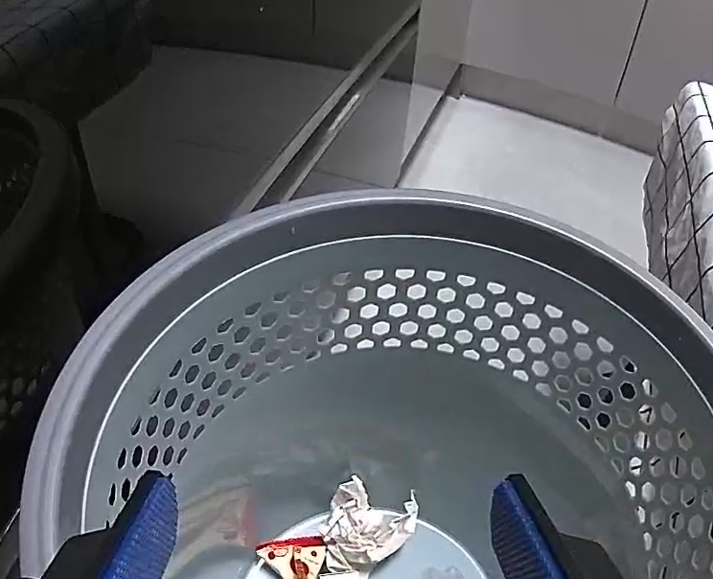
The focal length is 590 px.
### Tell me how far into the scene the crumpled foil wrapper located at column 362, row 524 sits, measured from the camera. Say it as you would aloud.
thirty-seven centimetres

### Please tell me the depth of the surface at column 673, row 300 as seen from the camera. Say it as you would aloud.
twenty-two centimetres

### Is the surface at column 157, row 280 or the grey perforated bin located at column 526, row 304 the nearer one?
the surface at column 157, row 280

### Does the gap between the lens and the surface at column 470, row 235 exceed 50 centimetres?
no

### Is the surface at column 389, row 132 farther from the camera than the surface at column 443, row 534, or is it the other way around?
the surface at column 389, row 132

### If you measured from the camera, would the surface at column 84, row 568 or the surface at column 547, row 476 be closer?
the surface at column 84, row 568

